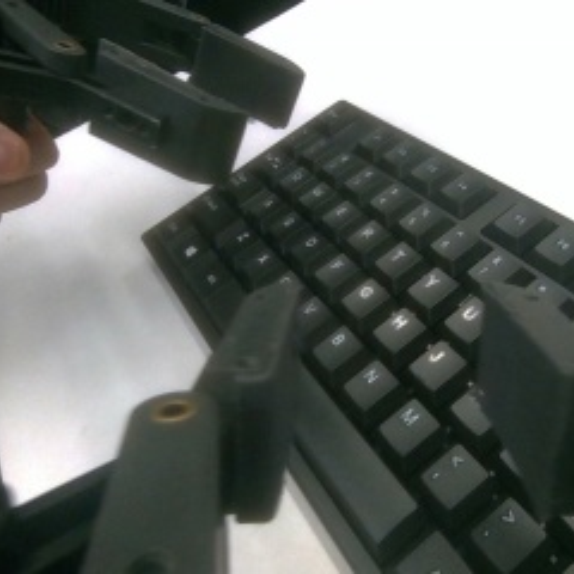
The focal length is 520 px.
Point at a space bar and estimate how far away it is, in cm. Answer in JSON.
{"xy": [374, 501], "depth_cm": 14.1}
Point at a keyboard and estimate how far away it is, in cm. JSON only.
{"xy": [357, 216], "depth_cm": 21.3}
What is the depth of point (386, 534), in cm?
13.4
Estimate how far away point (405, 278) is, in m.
0.186
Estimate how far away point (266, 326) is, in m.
0.086
